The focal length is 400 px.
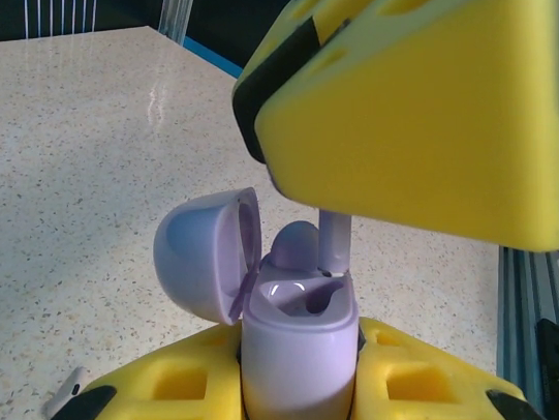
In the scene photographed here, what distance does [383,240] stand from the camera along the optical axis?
0.495m

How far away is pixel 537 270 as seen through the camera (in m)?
0.572

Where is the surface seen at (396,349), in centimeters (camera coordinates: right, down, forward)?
(2.2, 2.6, 7.4)

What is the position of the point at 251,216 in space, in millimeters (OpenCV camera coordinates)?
(-6, 1, 89)

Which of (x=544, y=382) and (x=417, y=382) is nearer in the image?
(x=417, y=382)

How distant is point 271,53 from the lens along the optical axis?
7.2cm

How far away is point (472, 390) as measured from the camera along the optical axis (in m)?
0.061

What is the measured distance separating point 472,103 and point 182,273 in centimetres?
5.2

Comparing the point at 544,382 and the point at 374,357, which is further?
the point at 544,382

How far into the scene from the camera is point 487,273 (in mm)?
522

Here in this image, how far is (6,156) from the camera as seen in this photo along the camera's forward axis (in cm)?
38.3

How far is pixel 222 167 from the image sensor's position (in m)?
0.491

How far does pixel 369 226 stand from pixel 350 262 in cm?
8.1

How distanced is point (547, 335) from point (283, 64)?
1.698 feet

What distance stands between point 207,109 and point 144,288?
326 mm

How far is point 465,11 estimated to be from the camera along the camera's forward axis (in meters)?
0.039

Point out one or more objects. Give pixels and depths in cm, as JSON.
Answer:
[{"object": "upright purple charging case", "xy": [300, 348], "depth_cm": 6.2}, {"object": "purple earbud", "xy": [332, 242], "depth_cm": 7.6}]
